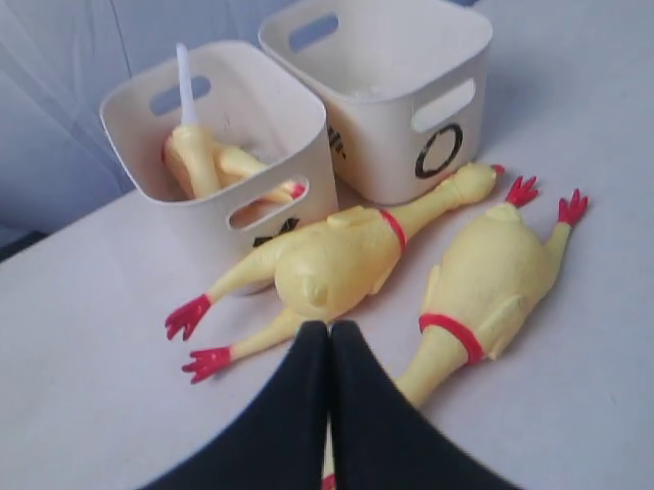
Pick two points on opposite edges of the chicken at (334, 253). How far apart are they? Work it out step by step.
Physical size ≈ 8.0 cm
Edge pixels: (320, 222), (358, 303)
Size in pixels = √((358 - 320)² + (303 - 222)²) = 89 px
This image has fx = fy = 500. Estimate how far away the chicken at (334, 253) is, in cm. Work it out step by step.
Distance = focal length · physical size / size in pixels = 500 · 8.0 / 89 = 44.9 cm
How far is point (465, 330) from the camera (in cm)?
38.7
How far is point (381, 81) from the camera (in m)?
0.702
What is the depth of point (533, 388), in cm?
39.8
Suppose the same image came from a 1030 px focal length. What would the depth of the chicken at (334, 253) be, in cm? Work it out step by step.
Distance = focal length · physical size / size in pixels = 1030 · 8.0 / 89 = 92.6 cm
